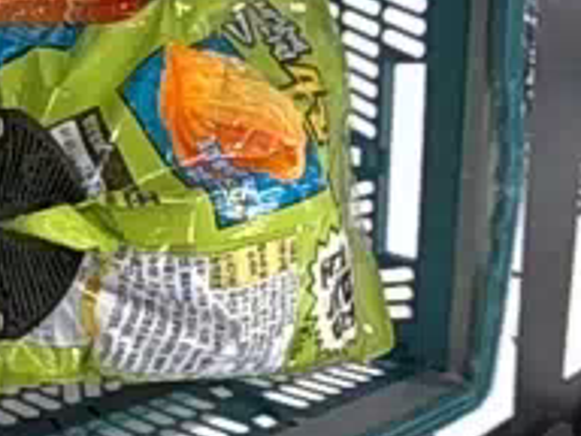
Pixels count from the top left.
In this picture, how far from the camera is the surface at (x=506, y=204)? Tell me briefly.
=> 25.6 cm or so.
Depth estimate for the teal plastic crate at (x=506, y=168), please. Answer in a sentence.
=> The teal plastic crate at (x=506, y=168) sits about 25.2 cm away.
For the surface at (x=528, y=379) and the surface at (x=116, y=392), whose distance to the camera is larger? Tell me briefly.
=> The surface at (x=528, y=379), I'd say.
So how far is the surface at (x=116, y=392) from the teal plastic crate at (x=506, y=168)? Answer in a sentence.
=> I'd say 18.4 cm.
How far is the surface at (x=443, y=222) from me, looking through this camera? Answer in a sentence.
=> The depth is 27.9 cm.
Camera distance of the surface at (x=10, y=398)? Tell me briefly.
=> Roughly 27.2 cm from the viewpoint.
